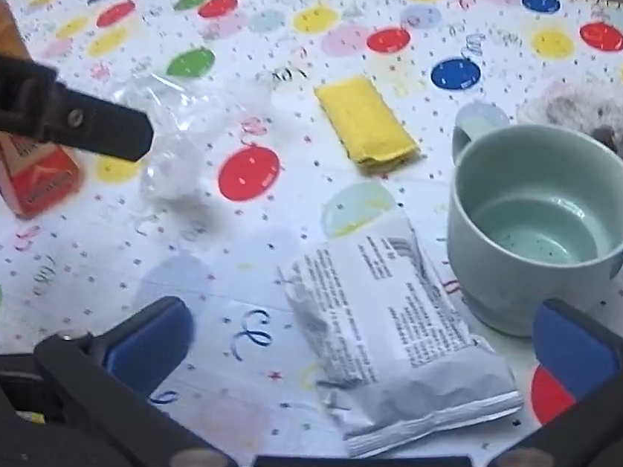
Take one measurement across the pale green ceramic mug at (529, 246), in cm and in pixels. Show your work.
True size: about 10.2 cm
Edge pixels: (507, 333), (560, 128)
Size in the image = sqrt((560 - 507)^2 + (333 - 128)^2) = 212 px
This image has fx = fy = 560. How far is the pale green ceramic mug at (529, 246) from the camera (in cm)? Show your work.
Distance = focal length * true size / size in the image = 560 * 10.2 / 212 = 26.9 cm
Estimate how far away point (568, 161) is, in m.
0.26
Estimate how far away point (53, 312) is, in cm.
28.6
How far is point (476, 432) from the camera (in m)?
0.23
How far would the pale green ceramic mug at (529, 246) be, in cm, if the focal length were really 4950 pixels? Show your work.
Distance = focal length * true size / size in the image = 4950 * 10.2 / 212 = 238.2 cm
